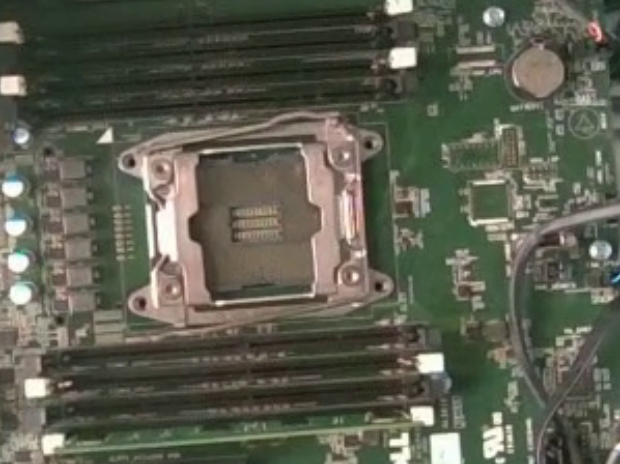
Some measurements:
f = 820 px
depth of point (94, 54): 12.5in
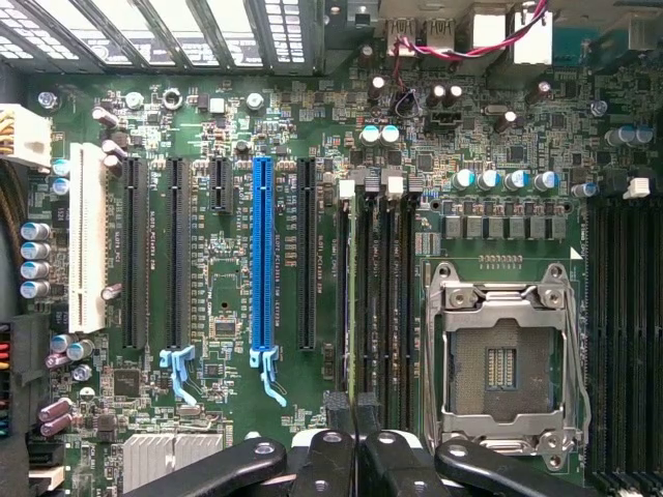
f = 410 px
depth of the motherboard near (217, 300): 7.8in
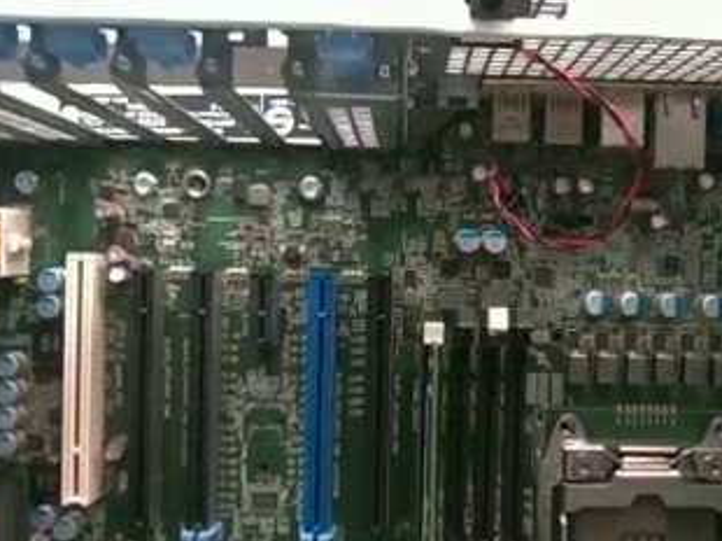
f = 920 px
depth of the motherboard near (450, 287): 12.6in
